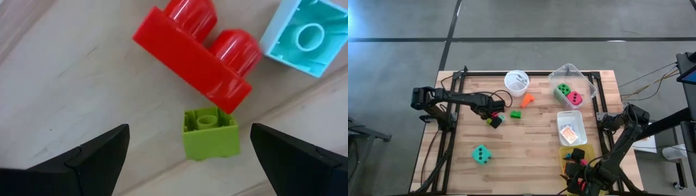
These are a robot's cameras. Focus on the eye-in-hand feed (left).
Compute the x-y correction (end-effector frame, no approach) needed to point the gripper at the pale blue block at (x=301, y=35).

Roughly 5.5 cm right and 5.6 cm up.

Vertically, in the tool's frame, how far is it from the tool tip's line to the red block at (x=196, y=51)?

Move 4.8 cm up.

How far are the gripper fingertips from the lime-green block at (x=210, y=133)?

1.4 cm from the fingertips.

